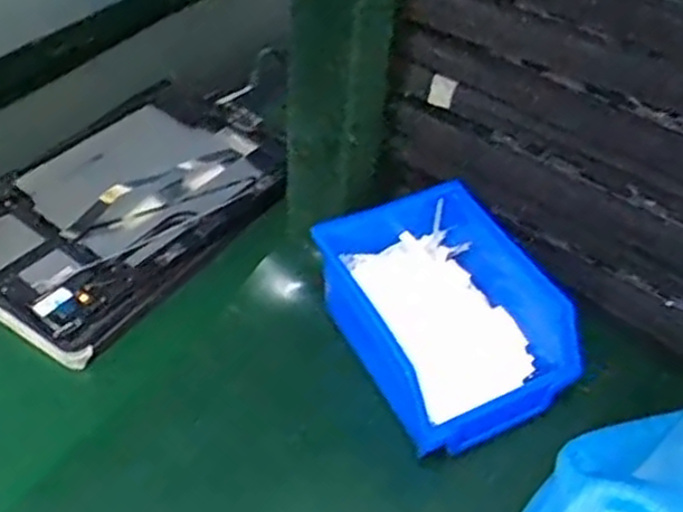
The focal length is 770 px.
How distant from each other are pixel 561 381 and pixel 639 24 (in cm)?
19.4

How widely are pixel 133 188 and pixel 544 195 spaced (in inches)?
11.39

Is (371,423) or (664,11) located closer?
(664,11)

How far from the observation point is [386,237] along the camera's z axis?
1.618 feet

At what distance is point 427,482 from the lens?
443 millimetres

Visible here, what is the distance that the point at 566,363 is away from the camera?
432 mm

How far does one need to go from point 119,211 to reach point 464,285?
24.8 centimetres

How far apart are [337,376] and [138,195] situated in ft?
0.669

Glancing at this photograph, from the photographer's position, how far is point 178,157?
0.578 metres

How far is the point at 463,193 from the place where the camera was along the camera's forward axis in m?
0.481

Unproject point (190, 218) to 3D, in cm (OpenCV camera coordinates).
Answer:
(-10.6, -2.6, 53.9)

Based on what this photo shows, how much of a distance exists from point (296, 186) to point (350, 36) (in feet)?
0.343

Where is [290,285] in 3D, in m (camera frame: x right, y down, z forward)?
(-0.034, 0.020, 0.506)

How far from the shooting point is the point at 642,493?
0.340m

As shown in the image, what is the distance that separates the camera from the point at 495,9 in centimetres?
42.0

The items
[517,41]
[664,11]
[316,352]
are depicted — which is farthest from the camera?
[316,352]

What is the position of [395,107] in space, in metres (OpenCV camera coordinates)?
(0.036, -0.098, 0.508)

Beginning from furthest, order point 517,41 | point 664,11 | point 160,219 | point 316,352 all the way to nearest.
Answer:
point 160,219 → point 316,352 → point 517,41 → point 664,11

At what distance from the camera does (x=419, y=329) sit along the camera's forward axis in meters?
0.475

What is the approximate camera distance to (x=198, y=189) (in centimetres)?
57.0

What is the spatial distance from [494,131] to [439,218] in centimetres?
6.5

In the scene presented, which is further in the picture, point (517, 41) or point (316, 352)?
point (316, 352)

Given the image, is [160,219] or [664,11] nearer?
[664,11]
